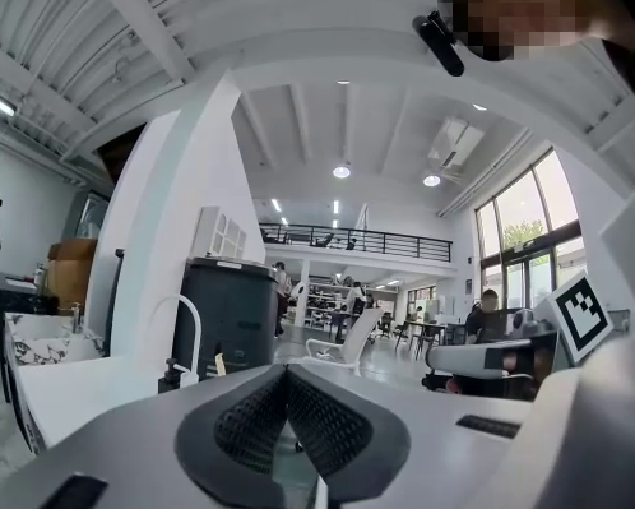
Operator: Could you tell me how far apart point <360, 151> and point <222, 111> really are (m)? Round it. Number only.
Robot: 6.0
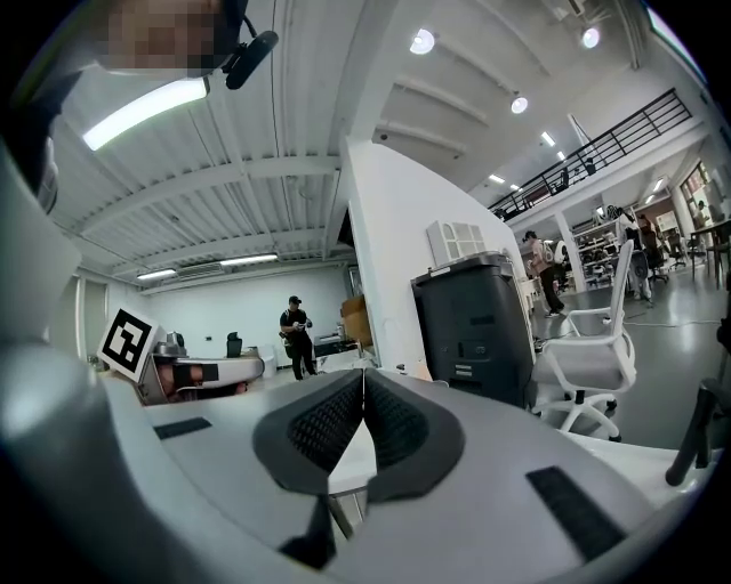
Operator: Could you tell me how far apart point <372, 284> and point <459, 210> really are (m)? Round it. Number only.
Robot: 2.7
